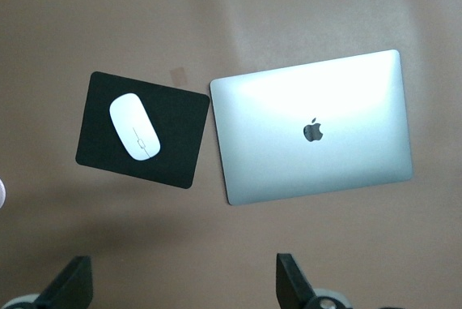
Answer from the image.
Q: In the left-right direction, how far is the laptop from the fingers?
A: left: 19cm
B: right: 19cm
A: B
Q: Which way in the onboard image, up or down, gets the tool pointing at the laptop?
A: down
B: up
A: B
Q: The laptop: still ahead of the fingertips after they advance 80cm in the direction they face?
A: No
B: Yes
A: A
